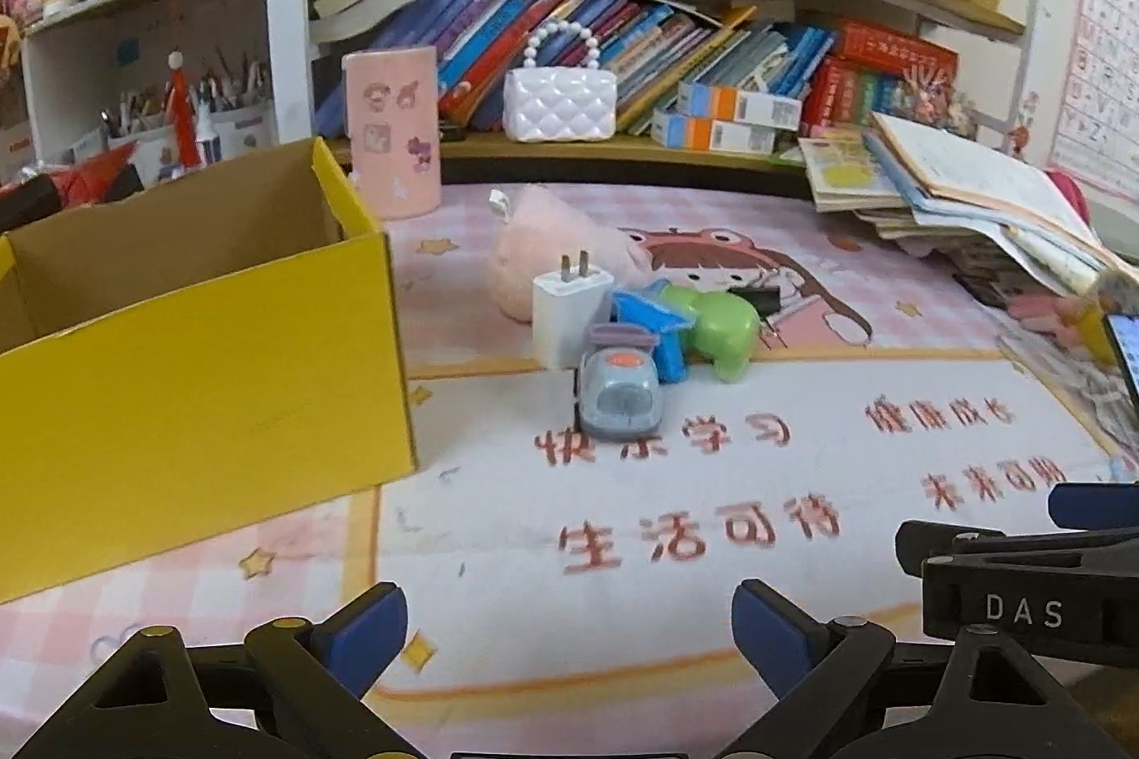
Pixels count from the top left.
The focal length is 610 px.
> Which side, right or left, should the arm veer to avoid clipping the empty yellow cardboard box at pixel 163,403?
right
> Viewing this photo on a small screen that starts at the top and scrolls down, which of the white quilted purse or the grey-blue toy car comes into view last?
the grey-blue toy car
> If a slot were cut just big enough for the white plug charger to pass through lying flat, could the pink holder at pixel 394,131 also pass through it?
no
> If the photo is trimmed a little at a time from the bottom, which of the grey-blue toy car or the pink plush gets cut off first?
the grey-blue toy car
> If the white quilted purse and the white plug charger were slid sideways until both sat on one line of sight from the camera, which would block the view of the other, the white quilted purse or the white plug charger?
the white plug charger
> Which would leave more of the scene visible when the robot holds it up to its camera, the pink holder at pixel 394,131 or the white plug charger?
the white plug charger
